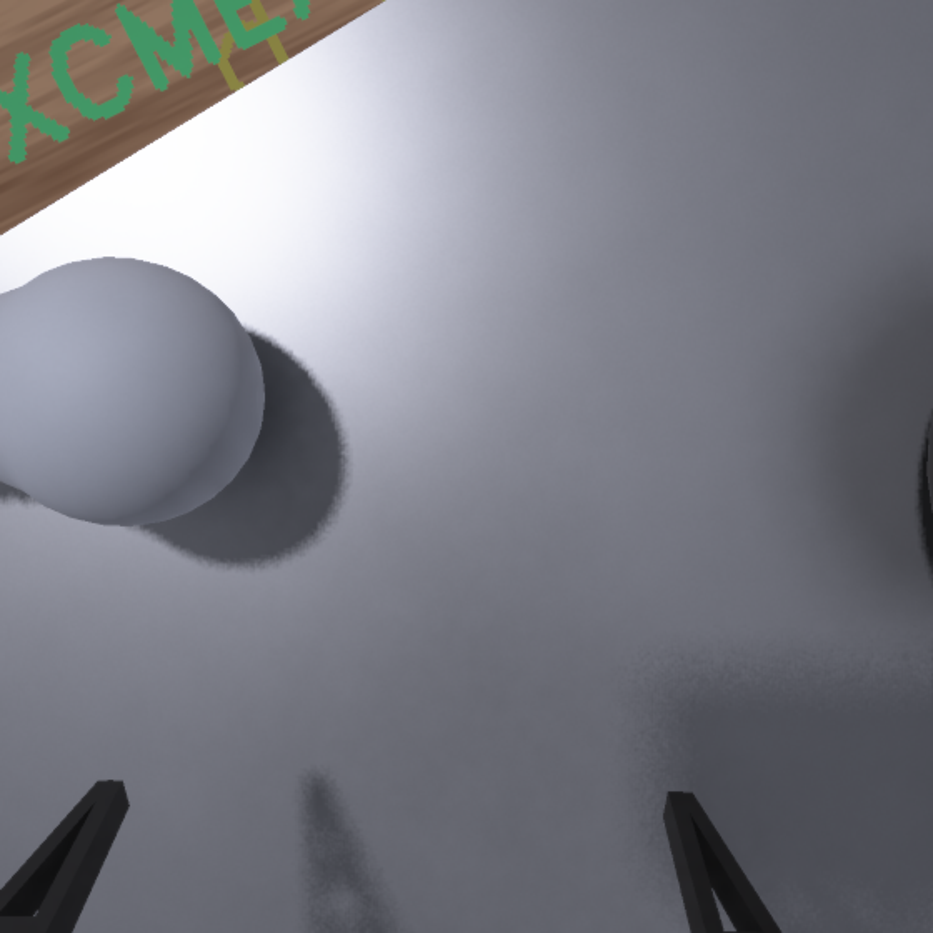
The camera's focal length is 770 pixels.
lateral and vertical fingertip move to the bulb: 0.041 m to the left, 0.054 m up.
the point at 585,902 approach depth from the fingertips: 0.030 m.
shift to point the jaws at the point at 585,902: 0.038 m to the right, 0.072 m down.
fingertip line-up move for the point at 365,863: 0.012 m to the left, 0.061 m down.
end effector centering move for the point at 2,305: 0.064 m to the left, 0.064 m up.
